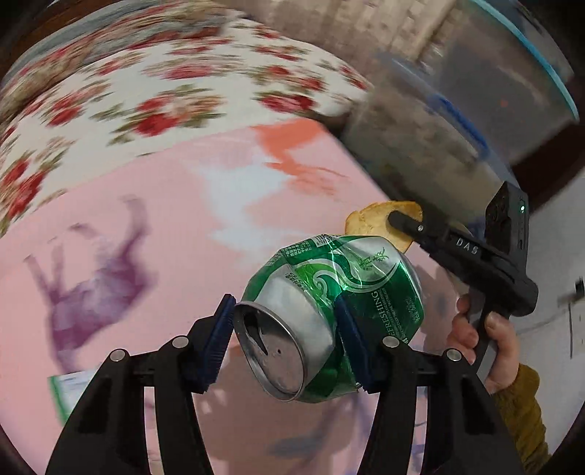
What's the distance between the spot at pixel column 475, row 253 and the spot at pixel column 431, row 130?
A. 37.4 cm
B. 130.5 cm
C. 69.9 cm
A
Which one's nearer, the spot at pixel column 431, row 130 or the spot at pixel column 265, row 189?
A. the spot at pixel column 265, row 189
B. the spot at pixel column 431, row 130
A
In terms of depth, which comes first from the camera: the spot at pixel column 457, row 193 or the spot at pixel column 264, row 81?
A. the spot at pixel column 264, row 81
B. the spot at pixel column 457, row 193
B
From where this photo was taken, how far away is the spot at pixel column 249, row 326?
A. 43.5 cm
B. 22.8 cm
C. 11.9 cm
D. 6.2 cm
C
